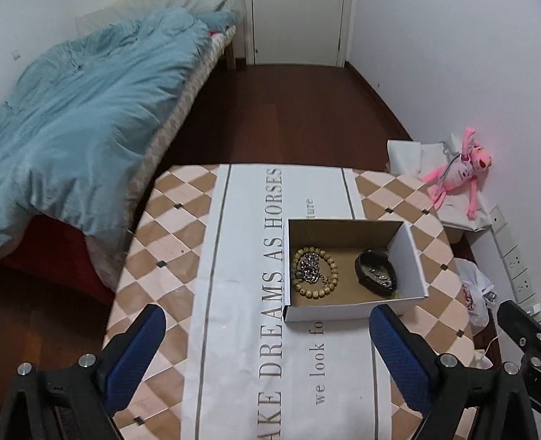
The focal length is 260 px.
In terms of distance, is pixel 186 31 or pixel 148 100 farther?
pixel 186 31

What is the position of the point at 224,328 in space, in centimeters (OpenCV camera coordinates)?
(-6.0, 14.2, 31.3)

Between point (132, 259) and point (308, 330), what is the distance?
29.4 centimetres

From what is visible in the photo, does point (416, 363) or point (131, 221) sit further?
point (131, 221)

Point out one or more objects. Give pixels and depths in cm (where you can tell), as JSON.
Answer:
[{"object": "black band", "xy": [374, 272]}, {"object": "blue quilt", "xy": [67, 124], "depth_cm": 36.3}, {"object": "wooden bead bracelet", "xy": [313, 274]}, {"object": "white cardboard box", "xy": [410, 258], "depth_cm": 31.0}, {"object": "checked cloth", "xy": [164, 249], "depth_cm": 38.5}]

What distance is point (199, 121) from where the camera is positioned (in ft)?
4.72

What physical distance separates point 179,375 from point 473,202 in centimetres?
101.0

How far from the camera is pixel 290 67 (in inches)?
80.33

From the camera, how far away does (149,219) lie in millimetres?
422

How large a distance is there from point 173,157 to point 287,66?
1.54m

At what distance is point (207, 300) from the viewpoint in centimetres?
33.5

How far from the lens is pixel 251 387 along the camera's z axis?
26.5 centimetres

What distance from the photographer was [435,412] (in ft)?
0.14

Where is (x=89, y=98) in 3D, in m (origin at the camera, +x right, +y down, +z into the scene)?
(-0.557, -0.388, 0.583)

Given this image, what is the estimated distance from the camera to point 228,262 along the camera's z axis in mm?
374

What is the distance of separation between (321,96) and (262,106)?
0.46 m

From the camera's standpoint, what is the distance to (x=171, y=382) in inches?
10.31

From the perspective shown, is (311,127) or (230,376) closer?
(230,376)
